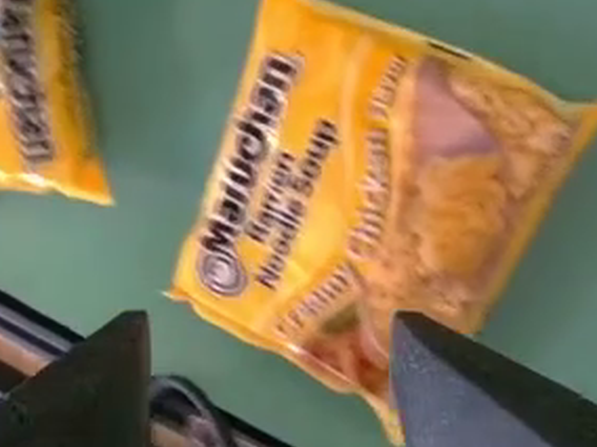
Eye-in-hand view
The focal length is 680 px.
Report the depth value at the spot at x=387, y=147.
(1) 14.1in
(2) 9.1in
(2)
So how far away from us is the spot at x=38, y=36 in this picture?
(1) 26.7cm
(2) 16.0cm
(1)
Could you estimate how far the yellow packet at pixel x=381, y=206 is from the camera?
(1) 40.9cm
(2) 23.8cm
(2)
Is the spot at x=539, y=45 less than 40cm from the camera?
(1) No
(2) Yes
(2)
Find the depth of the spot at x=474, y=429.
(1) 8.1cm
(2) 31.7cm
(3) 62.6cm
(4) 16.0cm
(1)
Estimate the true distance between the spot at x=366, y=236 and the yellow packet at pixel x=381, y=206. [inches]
0.5in
